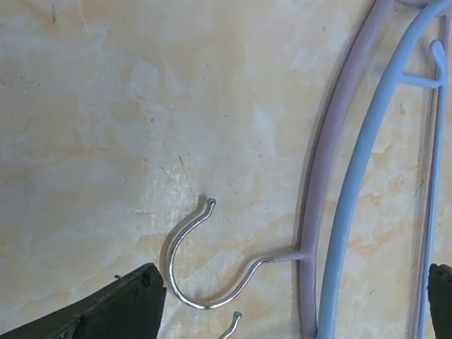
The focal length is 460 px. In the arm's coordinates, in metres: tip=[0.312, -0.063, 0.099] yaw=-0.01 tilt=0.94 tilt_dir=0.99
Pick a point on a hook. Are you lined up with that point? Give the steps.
Hook: pixel (199, 220)
Where the gripper would land if lowered straight down: (186, 239)
Gap right in the picture ≈ 0.006 m
Gap up in the picture ≈ 0.009 m
Picture right, in the arm's axes = (cos(yaw), sin(yaw)) = (cos(-0.01), sin(-0.01)) = (1.000, -0.010)
Picture up, in the arm's axes = (-sin(yaw), cos(yaw)) = (0.010, 1.000)
Move = gap right · picture right + gap up · picture up = 0.006 · (1.000, -0.010) + 0.009 · (0.010, 1.000) = (0.006, 0.009) m
Target = tip + move = (0.312, -0.063) + (0.006, 0.009) = (0.318, -0.054) m
Length of the move = √(0.006² + 0.009²) = 0.011 m
Lined up (within 0.02 m)? 0.011 < 0.02, so yes
